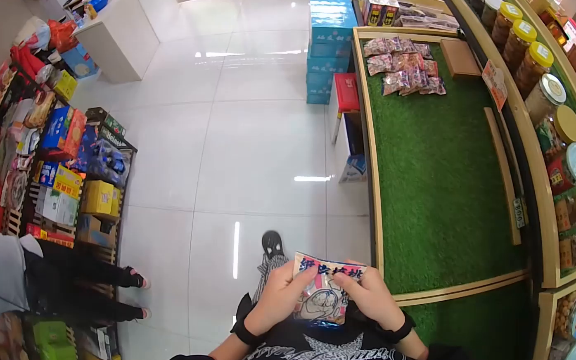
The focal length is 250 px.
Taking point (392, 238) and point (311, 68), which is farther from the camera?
point (311, 68)

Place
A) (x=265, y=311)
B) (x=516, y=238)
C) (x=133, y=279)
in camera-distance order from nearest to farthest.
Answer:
(x=265, y=311)
(x=516, y=238)
(x=133, y=279)

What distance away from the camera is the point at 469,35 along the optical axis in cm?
55.6

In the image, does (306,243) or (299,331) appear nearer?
(299,331)

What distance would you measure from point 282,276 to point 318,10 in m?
1.31

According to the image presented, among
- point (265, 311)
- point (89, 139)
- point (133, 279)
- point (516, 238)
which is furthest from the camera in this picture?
point (133, 279)

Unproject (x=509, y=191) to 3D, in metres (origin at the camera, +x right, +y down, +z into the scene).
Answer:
(0.847, 0.060, 0.697)

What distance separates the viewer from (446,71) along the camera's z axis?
922 mm

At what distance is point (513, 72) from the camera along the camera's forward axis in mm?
414

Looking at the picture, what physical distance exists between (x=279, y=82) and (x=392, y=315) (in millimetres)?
1766

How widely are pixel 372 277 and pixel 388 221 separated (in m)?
0.52

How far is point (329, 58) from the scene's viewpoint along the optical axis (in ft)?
4.24

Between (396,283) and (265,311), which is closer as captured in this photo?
(265,311)

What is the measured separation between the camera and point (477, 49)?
0.55 meters

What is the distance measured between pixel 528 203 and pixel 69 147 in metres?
2.13

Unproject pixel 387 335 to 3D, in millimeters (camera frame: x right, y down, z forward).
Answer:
(145, 236, 306)

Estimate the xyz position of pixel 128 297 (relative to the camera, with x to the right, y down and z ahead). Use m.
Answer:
(-1.041, 0.769, 1.273)

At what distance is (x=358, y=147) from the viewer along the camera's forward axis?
1.20m

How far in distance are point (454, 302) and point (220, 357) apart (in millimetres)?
726

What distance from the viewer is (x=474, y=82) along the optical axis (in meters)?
0.89

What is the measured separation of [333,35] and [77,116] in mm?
1468

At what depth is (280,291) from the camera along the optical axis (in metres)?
0.33

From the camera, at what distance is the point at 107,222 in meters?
1.31
